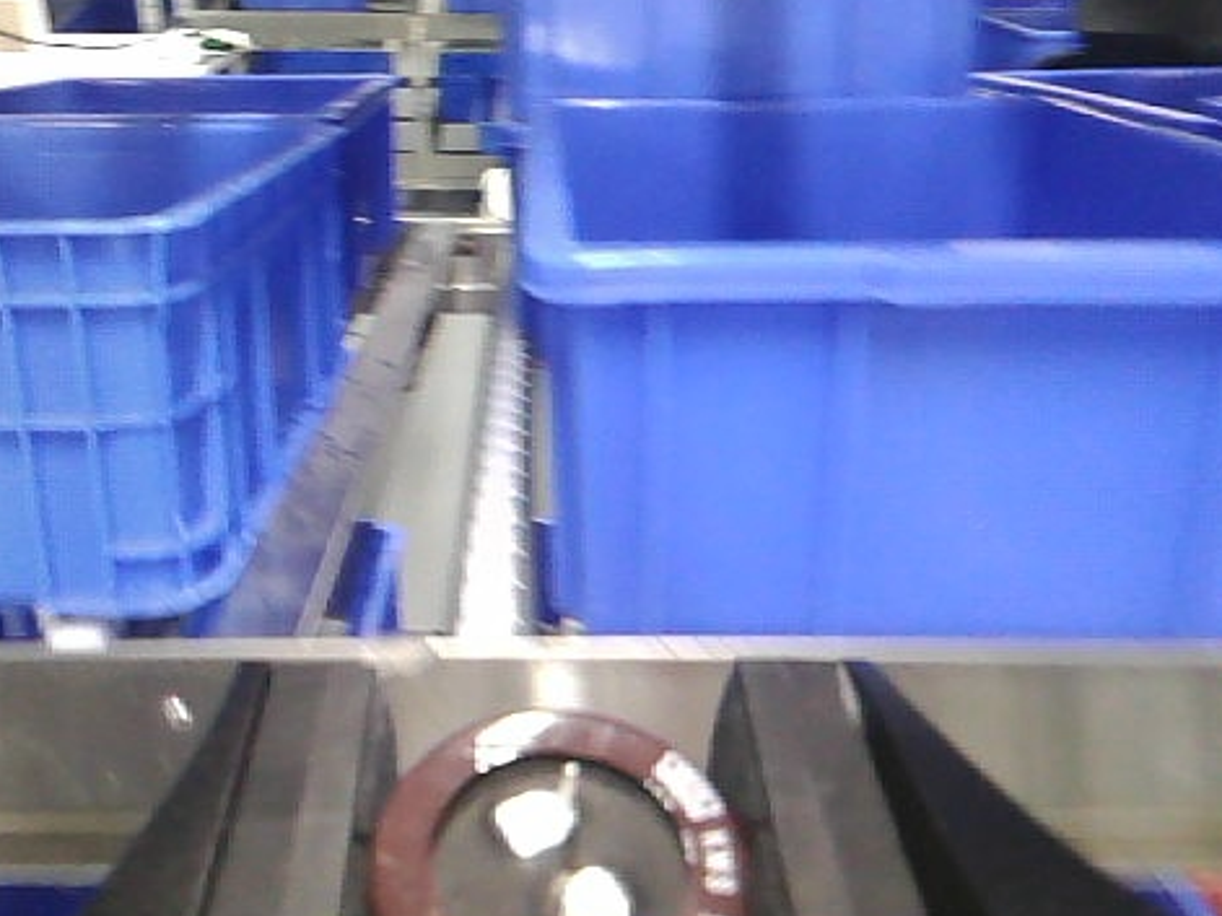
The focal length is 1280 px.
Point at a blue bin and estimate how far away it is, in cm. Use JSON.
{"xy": [901, 372], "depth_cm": 45.0}
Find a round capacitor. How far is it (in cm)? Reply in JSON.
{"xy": [561, 865], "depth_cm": 9.4}
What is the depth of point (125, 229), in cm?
46.1
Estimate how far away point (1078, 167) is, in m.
0.765
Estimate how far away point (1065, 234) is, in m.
0.778
